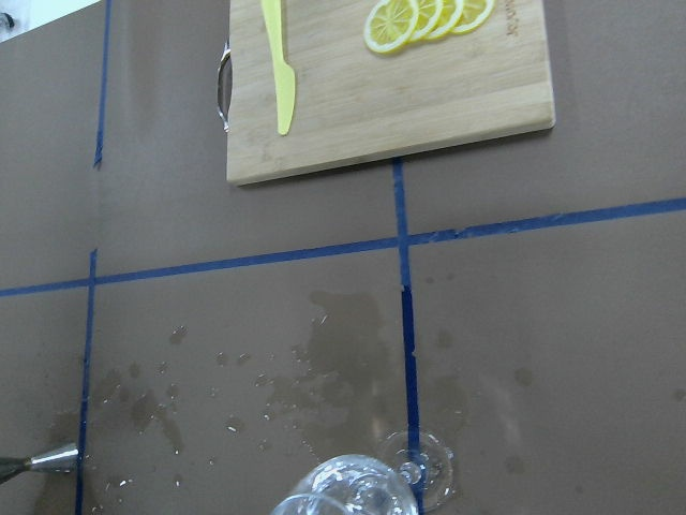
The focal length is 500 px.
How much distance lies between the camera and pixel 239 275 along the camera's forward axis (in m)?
0.531

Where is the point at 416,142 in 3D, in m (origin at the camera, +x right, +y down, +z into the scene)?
(0.067, -0.105, 0.459)

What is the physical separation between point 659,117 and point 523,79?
111mm

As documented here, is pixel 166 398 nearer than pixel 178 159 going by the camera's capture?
Yes

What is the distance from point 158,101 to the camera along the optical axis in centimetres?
62.1

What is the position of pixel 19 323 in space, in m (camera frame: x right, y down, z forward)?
(-0.430, 0.089, 0.655)

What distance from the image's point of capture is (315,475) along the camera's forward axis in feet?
0.962

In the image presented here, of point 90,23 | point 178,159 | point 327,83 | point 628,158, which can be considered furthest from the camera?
point 90,23

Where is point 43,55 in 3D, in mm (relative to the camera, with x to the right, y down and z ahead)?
(-445, -297, 731)

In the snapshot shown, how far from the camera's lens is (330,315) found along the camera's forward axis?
1.581 feet

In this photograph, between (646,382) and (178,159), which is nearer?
(646,382)

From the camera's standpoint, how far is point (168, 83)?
619mm

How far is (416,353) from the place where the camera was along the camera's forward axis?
17.45 inches

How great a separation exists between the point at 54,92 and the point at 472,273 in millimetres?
642

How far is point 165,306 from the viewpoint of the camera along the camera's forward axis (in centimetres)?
56.3

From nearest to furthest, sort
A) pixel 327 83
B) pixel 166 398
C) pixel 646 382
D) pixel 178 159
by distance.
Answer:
pixel 646 382
pixel 327 83
pixel 166 398
pixel 178 159

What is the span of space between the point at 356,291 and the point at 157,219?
0.891ft

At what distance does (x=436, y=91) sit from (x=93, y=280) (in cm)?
46.3

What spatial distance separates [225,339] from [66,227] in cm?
29.6

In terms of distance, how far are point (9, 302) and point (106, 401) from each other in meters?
0.229

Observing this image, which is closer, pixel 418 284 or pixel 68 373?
pixel 418 284

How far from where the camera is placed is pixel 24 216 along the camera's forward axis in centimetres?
68.7

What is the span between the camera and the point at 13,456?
0.619 m
